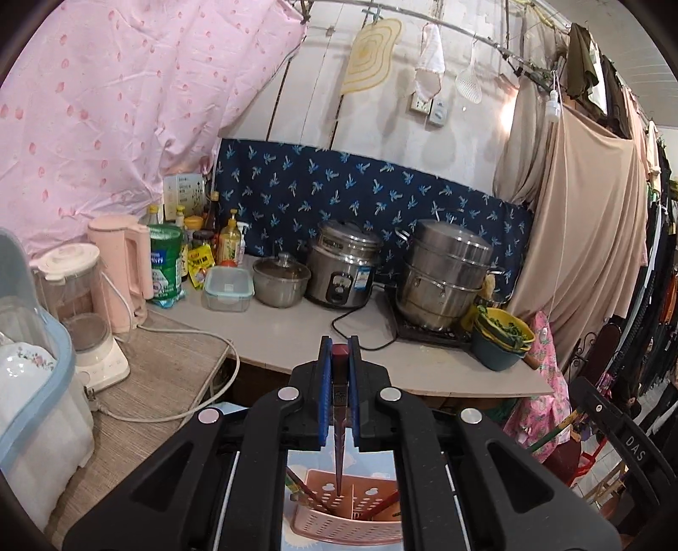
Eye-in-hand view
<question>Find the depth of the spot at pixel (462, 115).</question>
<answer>About 0.958 metres from the camera.</answer>
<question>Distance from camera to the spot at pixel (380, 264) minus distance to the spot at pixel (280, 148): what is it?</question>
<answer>Approximately 0.185 metres.</answer>
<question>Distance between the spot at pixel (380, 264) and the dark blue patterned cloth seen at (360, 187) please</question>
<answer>roughly 0.341 metres</answer>
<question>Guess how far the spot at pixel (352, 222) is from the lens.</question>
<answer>Depth: 1.024 metres.</answer>
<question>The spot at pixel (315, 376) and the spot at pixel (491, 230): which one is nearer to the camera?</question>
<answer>I'd say the spot at pixel (315, 376).</answer>
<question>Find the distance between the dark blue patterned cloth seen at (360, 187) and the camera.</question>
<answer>0.982 metres or so.</answer>
